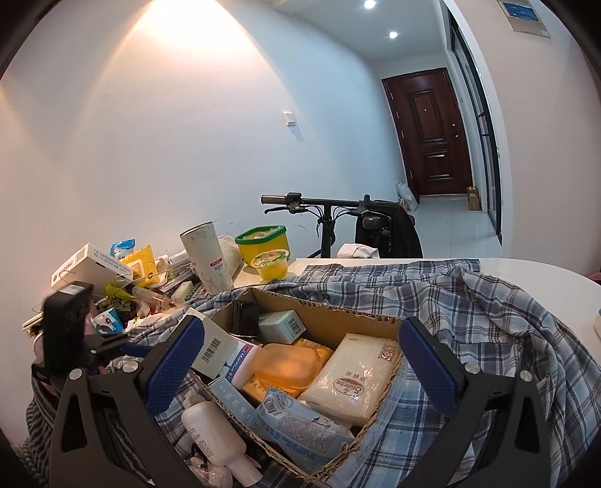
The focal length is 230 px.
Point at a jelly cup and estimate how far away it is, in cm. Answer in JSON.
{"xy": [272, 265], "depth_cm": 48.6}
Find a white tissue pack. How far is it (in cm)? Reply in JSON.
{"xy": [355, 379], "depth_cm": 14.9}
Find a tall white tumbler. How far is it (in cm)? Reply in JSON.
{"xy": [208, 261], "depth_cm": 47.5}
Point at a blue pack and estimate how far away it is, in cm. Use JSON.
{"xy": [301, 424], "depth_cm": 12.2}
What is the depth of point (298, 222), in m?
1.36
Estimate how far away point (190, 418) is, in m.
0.14
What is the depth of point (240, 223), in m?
1.04
